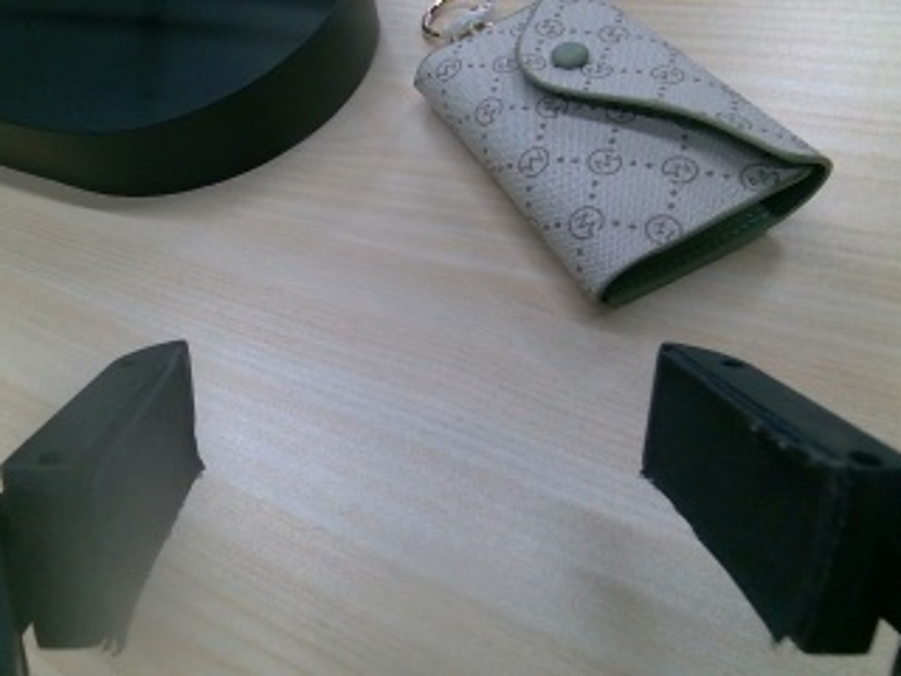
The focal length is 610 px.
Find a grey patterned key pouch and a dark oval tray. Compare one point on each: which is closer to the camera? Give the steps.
Grey patterned key pouch: pixel (649, 170), depth ≈ 15.3 cm
Dark oval tray: pixel (128, 97), depth ≈ 24.6 cm
Depths: 15.3 < 24.6
Answer: grey patterned key pouch
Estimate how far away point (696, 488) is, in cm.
8.7
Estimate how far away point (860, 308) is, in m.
0.146
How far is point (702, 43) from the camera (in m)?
0.203
